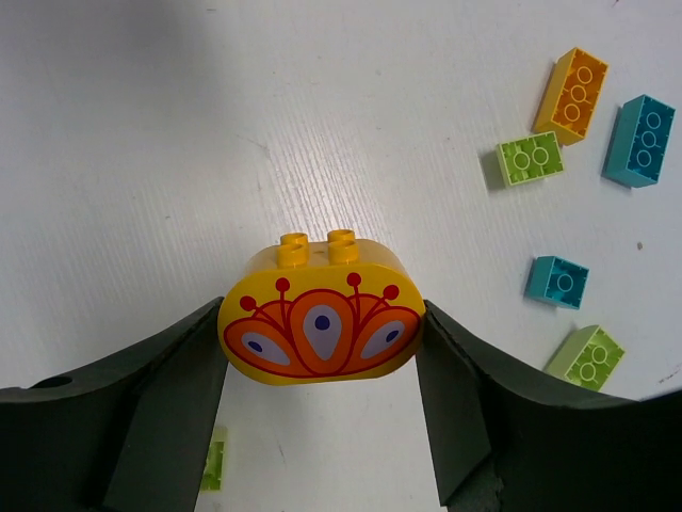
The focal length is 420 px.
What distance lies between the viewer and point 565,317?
0.33 metres

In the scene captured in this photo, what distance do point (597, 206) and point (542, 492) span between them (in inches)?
13.25

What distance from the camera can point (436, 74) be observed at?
31.2cm

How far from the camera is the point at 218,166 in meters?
0.28

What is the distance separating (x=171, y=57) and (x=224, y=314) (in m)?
0.23

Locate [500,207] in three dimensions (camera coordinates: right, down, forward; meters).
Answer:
(0.122, -0.042, 0.319)

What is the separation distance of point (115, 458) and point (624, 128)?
15.63 inches

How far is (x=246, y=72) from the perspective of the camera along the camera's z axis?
0.934 ft

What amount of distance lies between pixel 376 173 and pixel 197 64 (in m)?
0.14

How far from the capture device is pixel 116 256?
0.26 metres

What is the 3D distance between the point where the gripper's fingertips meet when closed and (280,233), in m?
0.14

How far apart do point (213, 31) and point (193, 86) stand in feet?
0.14

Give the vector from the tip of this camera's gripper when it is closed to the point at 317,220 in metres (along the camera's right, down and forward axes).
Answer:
(-0.011, -0.046, 0.141)

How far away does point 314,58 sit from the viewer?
29.4 centimetres

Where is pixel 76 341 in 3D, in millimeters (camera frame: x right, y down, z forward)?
(-165, 50, 258)

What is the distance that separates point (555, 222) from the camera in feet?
1.07

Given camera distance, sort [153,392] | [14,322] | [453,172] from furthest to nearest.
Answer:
[453,172]
[14,322]
[153,392]

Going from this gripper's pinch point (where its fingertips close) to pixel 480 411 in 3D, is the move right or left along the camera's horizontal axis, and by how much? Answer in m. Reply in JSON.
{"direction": "right", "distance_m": 0.033}

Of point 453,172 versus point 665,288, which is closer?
point 453,172

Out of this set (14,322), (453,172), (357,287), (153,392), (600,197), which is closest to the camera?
(153,392)

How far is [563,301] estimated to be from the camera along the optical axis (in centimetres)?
31.0

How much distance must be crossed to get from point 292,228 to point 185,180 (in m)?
0.08

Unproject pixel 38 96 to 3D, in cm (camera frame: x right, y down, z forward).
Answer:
(-19.0, -10.4, 25.9)

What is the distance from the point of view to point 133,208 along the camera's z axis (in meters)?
0.27

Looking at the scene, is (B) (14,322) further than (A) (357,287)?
Yes

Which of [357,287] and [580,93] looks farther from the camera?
[580,93]

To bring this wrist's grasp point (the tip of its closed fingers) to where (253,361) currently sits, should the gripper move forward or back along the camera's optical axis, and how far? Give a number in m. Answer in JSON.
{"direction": "back", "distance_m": 0.021}
